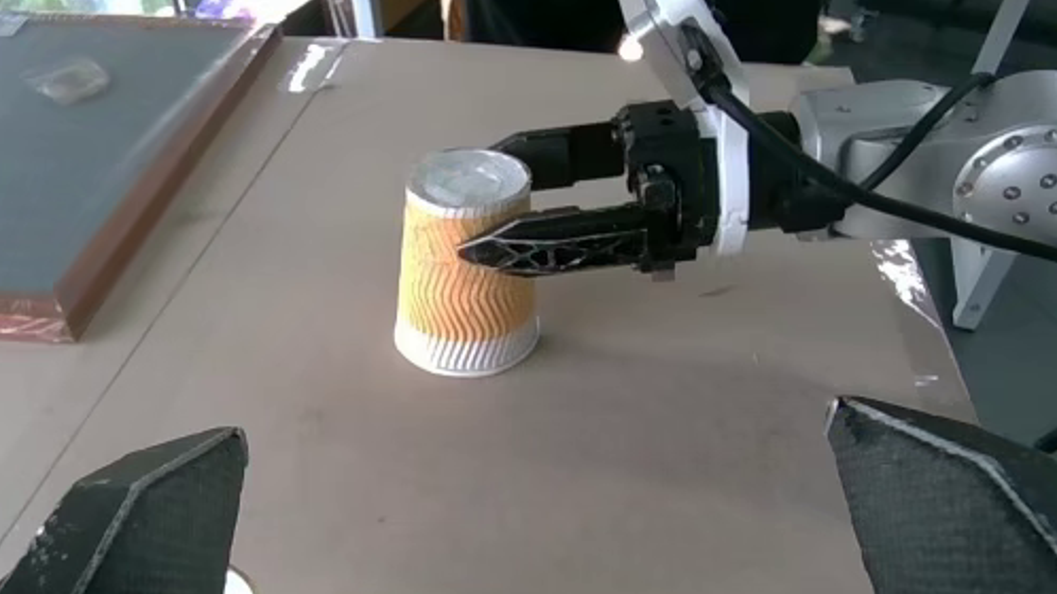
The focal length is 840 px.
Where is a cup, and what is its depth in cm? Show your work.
Pixel: (468, 317)
Opposite edges: (466, 149), (466, 376)
Apparent size = 376 - 149 = 227 px
Real size ~ 10.4 cm
Distance = focal length * real size / apparent size = 840 * 10.4 / 227 = 38.5 cm
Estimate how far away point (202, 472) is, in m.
0.087
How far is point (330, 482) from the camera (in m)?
0.355
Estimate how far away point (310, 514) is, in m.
0.343
